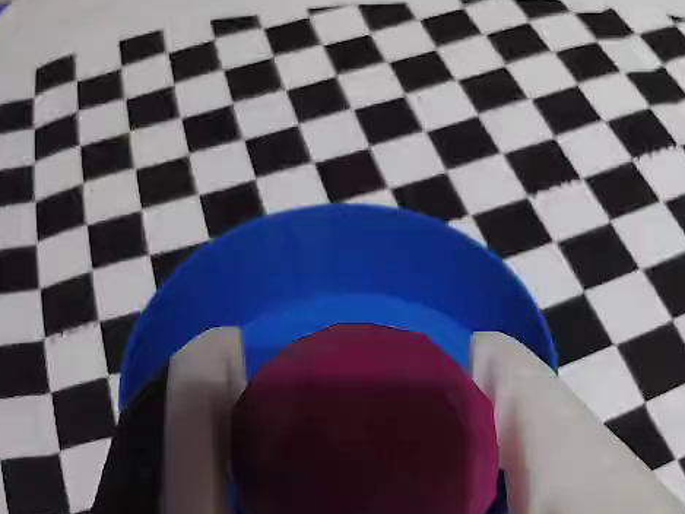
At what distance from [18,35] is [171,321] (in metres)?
0.219

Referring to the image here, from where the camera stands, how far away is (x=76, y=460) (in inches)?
8.39

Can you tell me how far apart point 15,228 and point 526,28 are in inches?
8.45

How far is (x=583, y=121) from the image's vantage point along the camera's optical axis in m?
0.274

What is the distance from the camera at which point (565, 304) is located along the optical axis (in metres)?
0.231

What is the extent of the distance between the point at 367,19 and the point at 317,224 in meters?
0.138

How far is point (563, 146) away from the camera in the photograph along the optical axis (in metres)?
0.268

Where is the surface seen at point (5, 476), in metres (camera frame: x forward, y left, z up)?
(0.210, 0.102, -0.067)

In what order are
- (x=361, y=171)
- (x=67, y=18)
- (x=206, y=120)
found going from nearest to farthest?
(x=361, y=171) → (x=206, y=120) → (x=67, y=18)

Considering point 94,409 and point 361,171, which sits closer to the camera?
point 94,409

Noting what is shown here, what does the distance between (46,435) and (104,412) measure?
0.021 metres

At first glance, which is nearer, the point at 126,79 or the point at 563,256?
the point at 563,256

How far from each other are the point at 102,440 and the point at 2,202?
0.112m

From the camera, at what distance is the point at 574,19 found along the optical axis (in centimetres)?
30.9

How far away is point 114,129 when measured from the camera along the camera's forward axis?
29.6 cm

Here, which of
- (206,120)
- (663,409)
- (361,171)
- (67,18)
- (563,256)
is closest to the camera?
(663,409)

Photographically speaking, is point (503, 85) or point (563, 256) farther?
point (503, 85)

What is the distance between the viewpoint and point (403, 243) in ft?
0.713

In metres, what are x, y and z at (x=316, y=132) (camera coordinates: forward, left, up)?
(0.285, 0.010, 0.044)

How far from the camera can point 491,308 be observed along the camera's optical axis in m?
0.210

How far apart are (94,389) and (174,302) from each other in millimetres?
48

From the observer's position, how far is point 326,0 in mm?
331

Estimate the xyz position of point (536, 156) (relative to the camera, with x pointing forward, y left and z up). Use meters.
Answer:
(0.267, -0.066, 0.034)
